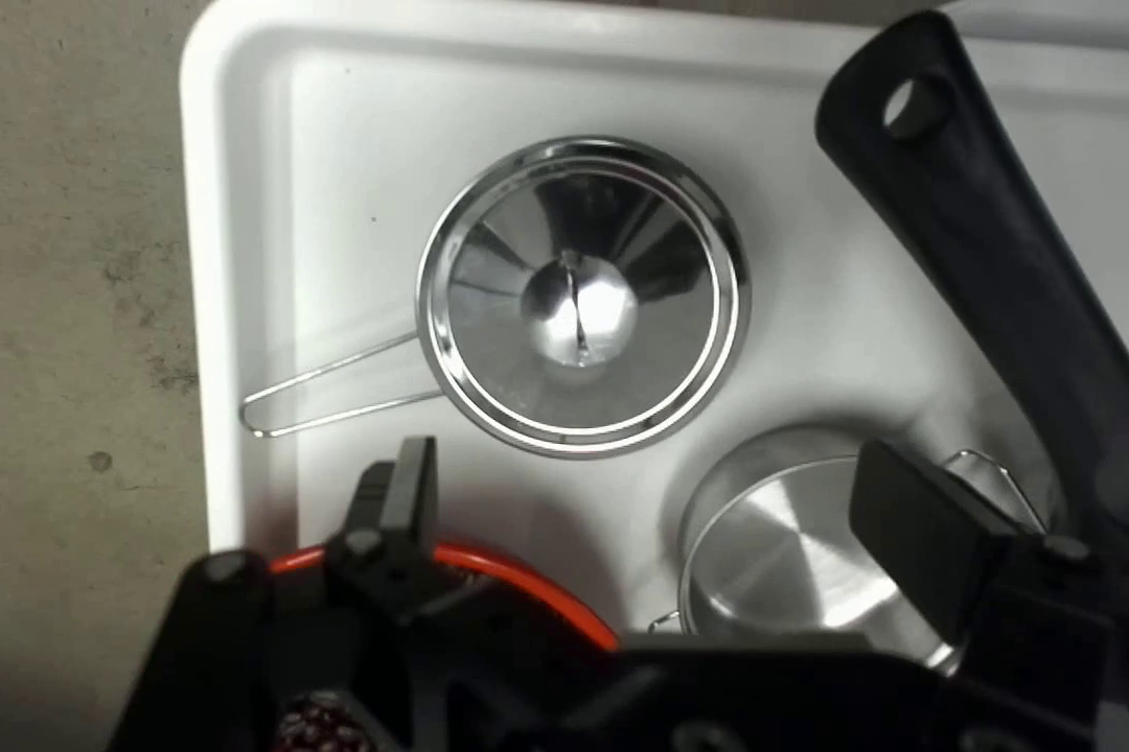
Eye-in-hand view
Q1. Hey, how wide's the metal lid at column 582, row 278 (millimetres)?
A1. I'd put it at 98 millimetres.

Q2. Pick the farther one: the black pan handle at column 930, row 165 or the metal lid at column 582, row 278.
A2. My answer is the metal lid.

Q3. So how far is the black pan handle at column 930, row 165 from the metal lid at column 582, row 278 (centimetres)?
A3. About 9.7 centimetres, straight-line.

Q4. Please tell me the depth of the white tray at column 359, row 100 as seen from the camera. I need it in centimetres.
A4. The depth is 24.1 centimetres.

